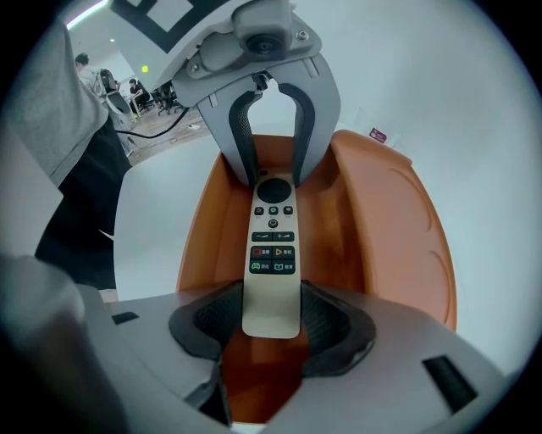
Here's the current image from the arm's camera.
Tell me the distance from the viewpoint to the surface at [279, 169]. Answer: I'd say 14.8 cm.
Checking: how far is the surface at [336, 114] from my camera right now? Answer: I'd estimate 7.5 cm.
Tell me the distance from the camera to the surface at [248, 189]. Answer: That's 15.6 cm.
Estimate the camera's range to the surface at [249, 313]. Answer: It's roughly 8.3 cm from the lens.
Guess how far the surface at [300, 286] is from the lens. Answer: I'd say 9.0 cm.
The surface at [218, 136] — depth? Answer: Around 9.7 cm.
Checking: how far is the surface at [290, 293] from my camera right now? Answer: That's 8.8 cm.
